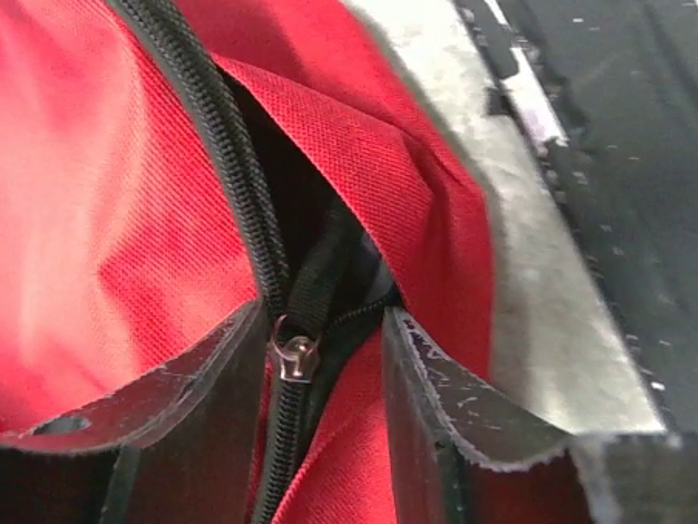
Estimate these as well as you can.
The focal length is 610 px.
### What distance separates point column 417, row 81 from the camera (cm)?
approximately 22.6 centimeters

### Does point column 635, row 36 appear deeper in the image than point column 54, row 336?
nope

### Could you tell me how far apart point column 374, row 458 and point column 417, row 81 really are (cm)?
approximately 13.5 centimeters

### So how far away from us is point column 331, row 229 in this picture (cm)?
approximately 16.8 centimeters

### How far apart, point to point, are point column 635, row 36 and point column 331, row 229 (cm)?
approximately 11.0 centimeters

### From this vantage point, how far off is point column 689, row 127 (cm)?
approximately 17.2 centimeters

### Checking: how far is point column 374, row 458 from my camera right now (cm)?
approximately 18.0 centimeters

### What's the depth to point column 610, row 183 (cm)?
approximately 18.6 centimeters

